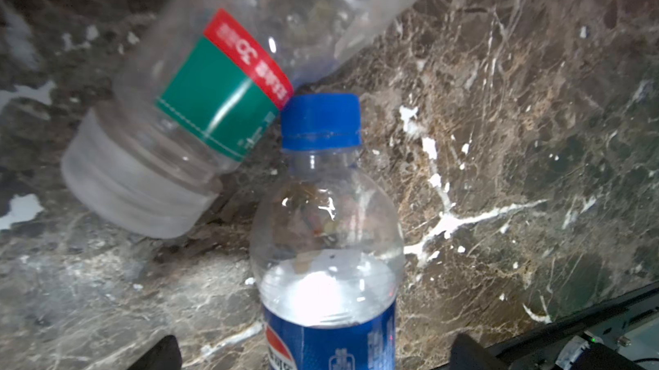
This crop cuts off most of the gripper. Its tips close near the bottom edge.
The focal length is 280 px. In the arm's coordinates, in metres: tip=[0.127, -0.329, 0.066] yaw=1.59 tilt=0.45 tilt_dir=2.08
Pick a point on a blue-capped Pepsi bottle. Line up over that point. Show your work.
Blue-capped Pepsi bottle: pixel (329, 295)
Spot straight below the gripper: (313, 348)
Error right in the image ≈ 0.005 m
Error up in the image ≈ 0.019 m
Image right, in the arm's axes = (cos(yaw), sin(yaw)) = (cos(1.59), sin(1.59)) = (-0.019, 1.000)
Image up, in the arm's axes = (-sin(yaw), cos(yaw)) = (-1.000, -0.019)
Move = error right · image right + error up · image up = 0.005 · (-0.019, 1.000) + 0.019 · (-1.000, -0.019) = (-0.019, 0.005) m
Target = tip + move = (0.127, -0.329) + (-0.019, 0.005) = (0.108, -0.324) m
Distance to move = √((-0.019)² + 0.005²) = 0.01965 m
Lined up before moving (within 0.02 m)? 0.01965 < 0.02, so yes
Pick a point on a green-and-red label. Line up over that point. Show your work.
Green-and-red label: pixel (216, 90)
Spot straight below the gripper: (313, 348)
Error right in the image ≈ -0.024 m
Error up in the image ≈ 0.078 m
Image right, in the arm's axes = (cos(yaw), sin(yaw)) = (cos(1.59), sin(1.59)) = (-0.019, 1.000)
Image up, in the arm's axes = (-sin(yaw), cos(yaw)) = (-1.000, -0.019)
Move = error right · image right + error up · image up = -0.024 · (-0.019, 1.000) + 0.078 · (-1.000, -0.019) = (-0.078, -0.025) m
Target = tip + move = (0.127, -0.329) + (-0.078, -0.025) = (0.049, -0.354) m
Distance to move = √((-0.078)² + (-0.025)²) = 0.082 m
Lined up before moving (within 0.02 m)? 0.082 ≥ 0.02, so no
